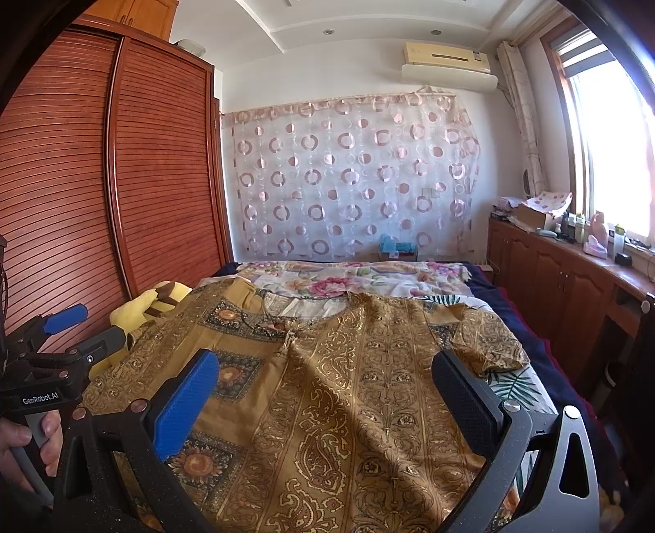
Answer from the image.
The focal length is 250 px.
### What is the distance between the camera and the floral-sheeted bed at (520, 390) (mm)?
242 mm

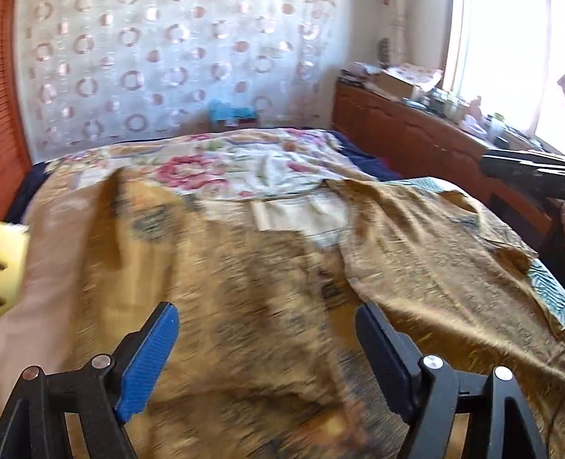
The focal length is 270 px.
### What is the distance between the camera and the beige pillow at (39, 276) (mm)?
162 mm

